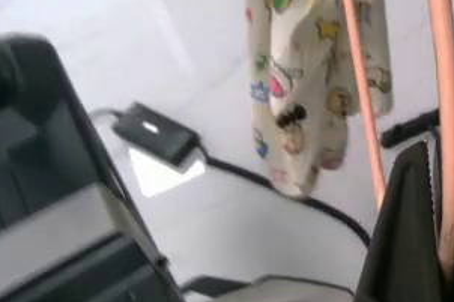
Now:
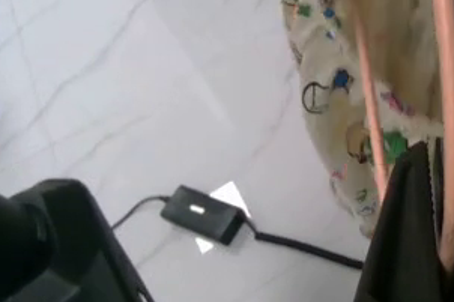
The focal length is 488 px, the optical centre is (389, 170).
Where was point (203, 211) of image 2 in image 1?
[156, 130]
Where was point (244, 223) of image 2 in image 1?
[196, 147]
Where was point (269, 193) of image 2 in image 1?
[225, 122]
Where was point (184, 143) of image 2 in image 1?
[143, 63]
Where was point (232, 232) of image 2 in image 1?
[183, 154]
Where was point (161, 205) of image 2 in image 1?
[113, 119]
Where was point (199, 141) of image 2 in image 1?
[159, 63]
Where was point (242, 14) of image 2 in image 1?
out of view
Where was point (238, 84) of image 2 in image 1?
[206, 14]
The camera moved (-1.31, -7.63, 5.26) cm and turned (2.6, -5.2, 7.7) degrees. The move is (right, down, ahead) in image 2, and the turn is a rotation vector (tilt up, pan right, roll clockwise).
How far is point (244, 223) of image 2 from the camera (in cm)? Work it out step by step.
Match in image 1: (196, 147)
Lens distortion: small
Corrected for the turn = (196, 147) rotated by (-2.6, 5.2, -7.7) degrees = (246, 192)
Parallax in y = 192 − 223 = -31 px
Pixels from centre = 192 − 170 = 22 px
Depth = (focal length × move down − pixels from centre × move ahead) ÷ parallax = (488 × (-7.63) − 22 × 5.26) ÷ (-31) = (-3723.44 − 115.72) ÷ (-31) = -3839.16 ÷ (-31) = 123.8 cm
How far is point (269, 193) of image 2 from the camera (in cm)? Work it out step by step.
Match in image 1: (225, 122)
Lens distortion: small
Corrected for the turn = (225, 122) rotated by (-2.6, 5.2, -7.7) degrees = (270, 164)
Parallax in y = 164 − 193 = -29 px
Pixels from centre = 164 − 170 = -6 px
Depth = (focal length × move down − pixels from centre × move ahead) ÷ parallax = (488 × (-7.63) − (-6) × 5.26) ÷ (-29) = (-3723.44 − (-31.56)) ÷ (-29) = -3691.88 ÷ (-29) = 127.3 cm
